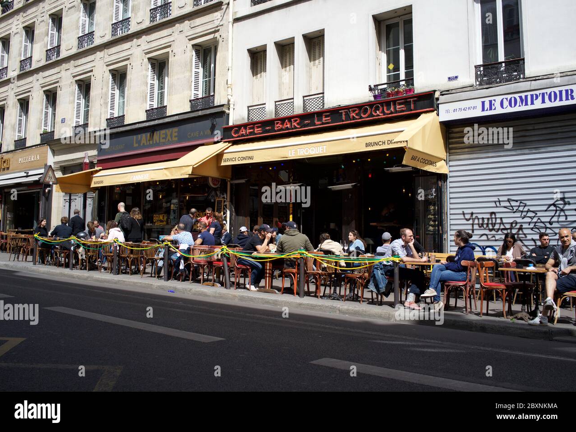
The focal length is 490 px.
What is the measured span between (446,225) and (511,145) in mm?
2269

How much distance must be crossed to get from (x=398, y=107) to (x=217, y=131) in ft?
20.5

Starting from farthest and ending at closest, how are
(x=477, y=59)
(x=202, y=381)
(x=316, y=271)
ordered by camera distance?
(x=477, y=59)
(x=316, y=271)
(x=202, y=381)

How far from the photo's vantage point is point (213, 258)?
11048mm

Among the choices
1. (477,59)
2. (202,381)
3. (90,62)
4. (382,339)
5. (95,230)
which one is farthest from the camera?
(90,62)

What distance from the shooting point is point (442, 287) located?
32.4 feet

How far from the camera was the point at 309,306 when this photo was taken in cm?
864

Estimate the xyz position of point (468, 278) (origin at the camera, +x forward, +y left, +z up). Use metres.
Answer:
(7.90, -2.94, -1.01)

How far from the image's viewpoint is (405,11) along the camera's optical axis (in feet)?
41.1

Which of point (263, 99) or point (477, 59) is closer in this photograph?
point (477, 59)

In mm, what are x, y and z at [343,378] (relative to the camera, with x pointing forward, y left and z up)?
(4166, -477, -1396)

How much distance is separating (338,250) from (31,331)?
5771 millimetres

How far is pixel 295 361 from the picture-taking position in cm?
471

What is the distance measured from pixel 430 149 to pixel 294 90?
520cm

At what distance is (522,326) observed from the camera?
686 cm

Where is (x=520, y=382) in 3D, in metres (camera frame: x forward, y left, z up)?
(4.32, -2.06, -1.47)

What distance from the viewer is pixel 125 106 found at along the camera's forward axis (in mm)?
19316

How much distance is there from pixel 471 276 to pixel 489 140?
14.5 feet

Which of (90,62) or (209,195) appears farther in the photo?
(90,62)

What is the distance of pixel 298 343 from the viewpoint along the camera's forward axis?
18.5 feet

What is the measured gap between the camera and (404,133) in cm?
1039

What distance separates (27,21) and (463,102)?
22.7m
